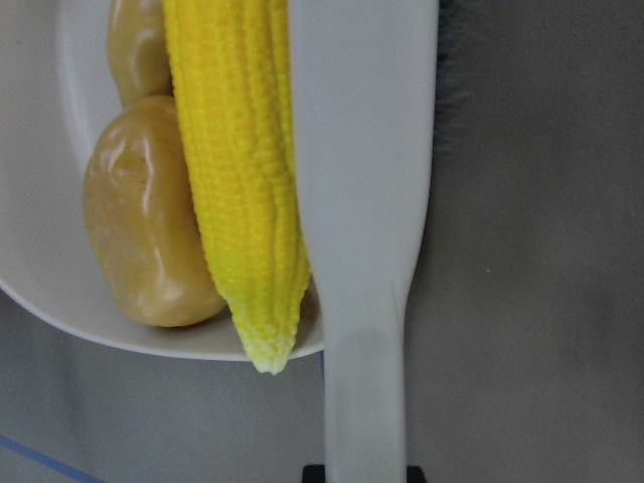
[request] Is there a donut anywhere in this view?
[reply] No, there isn't.
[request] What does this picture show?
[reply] It shows a close-up of a light-coloured bowl of food on a grey surface, partly hidden by a long pale object.
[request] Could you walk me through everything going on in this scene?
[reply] A pale bowl holding bright yellow corn and smooth tan, potato-like items sits on a dull grey surface. A long, pale, smooth object that narrows toward the bottom of the view covers part of the bowl. A thin blue line crosses the lower left corner.
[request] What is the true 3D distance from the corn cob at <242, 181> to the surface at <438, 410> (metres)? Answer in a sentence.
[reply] My estimate is 0.125m.
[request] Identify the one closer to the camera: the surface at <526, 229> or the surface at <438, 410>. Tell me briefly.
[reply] Looks like the surface at <526, 229>.
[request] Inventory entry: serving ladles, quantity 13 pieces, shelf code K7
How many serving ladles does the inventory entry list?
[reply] 13 pieces
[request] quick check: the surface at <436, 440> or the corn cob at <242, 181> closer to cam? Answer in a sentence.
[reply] The corn cob at <242, 181> is the nearer one.
